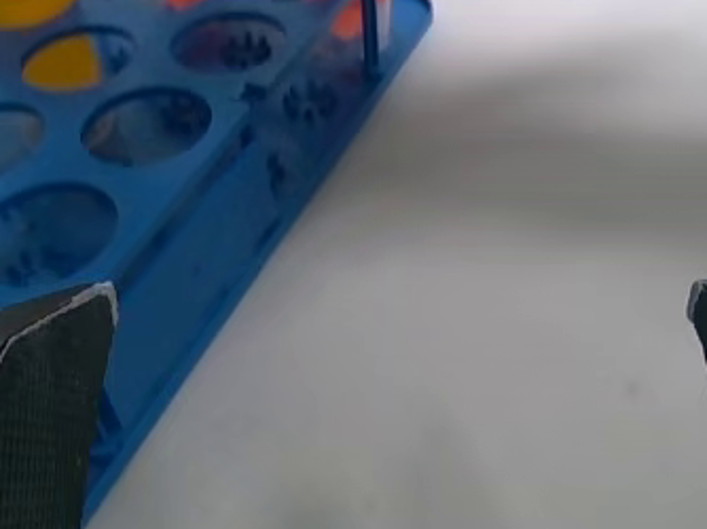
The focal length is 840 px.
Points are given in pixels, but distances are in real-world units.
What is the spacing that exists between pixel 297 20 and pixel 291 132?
0.095ft

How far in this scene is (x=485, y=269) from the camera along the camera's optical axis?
0.672 ft

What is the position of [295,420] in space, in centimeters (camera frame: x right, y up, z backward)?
(-1.2, -3.3, -17.8)

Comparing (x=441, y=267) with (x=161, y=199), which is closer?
(x=161, y=199)

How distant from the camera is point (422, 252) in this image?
0.210 m

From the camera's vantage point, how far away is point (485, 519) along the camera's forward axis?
0.161 metres

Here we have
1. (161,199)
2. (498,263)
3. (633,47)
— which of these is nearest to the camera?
(161,199)

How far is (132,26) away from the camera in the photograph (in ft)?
0.673

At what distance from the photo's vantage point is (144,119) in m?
0.187

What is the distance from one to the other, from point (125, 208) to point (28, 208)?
0.024 meters

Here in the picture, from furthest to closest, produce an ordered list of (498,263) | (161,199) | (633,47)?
1. (633,47)
2. (498,263)
3. (161,199)

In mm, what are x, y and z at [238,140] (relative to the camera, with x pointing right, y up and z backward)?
(-25, 27, -180)

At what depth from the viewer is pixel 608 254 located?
20.5cm

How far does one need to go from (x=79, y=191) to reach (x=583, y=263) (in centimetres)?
11.7

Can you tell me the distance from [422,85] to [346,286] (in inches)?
3.29

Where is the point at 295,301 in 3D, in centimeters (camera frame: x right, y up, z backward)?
(-1.4, -0.9, -20.1)

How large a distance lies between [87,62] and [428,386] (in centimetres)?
11.8

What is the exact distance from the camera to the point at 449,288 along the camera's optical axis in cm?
20.1

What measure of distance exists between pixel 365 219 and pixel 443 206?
0.021 m

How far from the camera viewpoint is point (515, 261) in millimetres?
206

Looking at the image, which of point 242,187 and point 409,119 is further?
point 409,119

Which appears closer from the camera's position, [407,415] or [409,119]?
[407,415]

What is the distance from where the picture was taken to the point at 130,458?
0.169 meters
